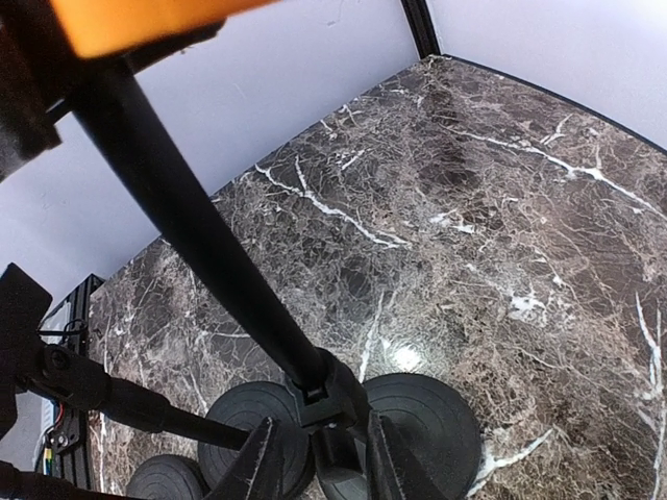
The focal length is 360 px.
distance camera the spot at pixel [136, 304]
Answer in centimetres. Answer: 43.2
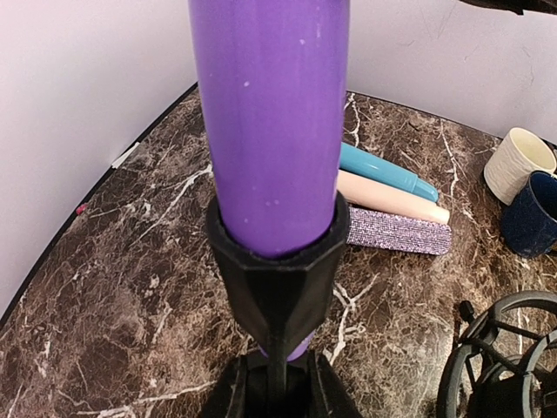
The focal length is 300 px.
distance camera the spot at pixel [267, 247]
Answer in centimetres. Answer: 6.9
